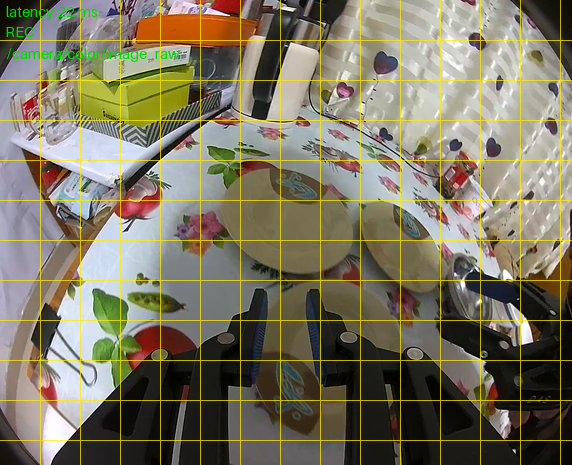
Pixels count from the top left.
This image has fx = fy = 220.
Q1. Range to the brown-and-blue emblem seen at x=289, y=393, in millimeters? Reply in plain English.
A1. Roughly 141 millimeters.

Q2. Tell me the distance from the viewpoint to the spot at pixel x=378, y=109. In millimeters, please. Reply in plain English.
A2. I'd say 474 millimeters.

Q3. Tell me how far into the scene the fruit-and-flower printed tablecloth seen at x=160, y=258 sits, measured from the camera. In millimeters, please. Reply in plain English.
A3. It's roughly 186 millimeters from the lens.

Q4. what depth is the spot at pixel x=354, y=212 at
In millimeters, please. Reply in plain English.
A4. The depth is 299 millimeters.

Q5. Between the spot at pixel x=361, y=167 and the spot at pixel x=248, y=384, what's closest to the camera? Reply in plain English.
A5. Should be the spot at pixel x=248, y=384.

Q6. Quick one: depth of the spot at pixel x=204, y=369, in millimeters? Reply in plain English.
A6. Depth: 60 millimeters.

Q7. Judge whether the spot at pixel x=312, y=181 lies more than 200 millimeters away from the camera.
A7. Yep

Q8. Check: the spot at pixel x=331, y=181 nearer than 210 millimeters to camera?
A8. Nope

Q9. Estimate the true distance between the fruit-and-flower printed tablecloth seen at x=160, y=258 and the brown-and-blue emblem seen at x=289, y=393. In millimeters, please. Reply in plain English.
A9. My estimate is 165 millimeters.

